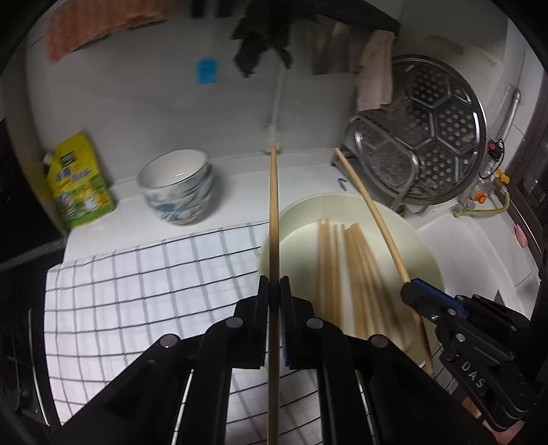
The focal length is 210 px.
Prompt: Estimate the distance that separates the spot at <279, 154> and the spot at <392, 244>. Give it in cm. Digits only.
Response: 36.5

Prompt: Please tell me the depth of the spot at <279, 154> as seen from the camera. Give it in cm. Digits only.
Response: 45.9

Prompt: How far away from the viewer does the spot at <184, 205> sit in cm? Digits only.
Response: 28.5

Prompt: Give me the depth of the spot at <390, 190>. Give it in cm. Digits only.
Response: 39.0

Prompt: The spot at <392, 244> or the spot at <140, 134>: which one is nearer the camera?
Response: spot at <392, 244>

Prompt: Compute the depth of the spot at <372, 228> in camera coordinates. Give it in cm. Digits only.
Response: 35.9

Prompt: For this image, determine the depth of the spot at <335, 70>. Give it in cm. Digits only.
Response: 30.4

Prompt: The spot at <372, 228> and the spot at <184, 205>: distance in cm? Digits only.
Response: 32.5

